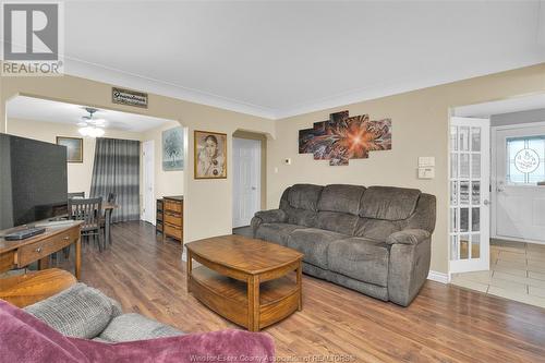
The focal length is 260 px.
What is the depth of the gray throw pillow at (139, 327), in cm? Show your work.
Edge pixels: (94, 338), (180, 330)
Physical size ≈ 37.0 cm
Size in the image = √((180 − 94)² + (338 − 330)²) = 86 px
Distance = focal length × physical size ÷ size in the image = 260 × 37.0 ÷ 86 = 111.9 cm
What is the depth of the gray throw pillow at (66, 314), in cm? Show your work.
Edge pixels: (24, 308), (121, 311)
Physical size ≈ 39.5 cm
Size in the image = √((121 − 24)² + (311 − 308)²) = 97 px
Distance = focal length × physical size ÷ size in the image = 260 × 39.5 ÷ 97 = 105.9 cm
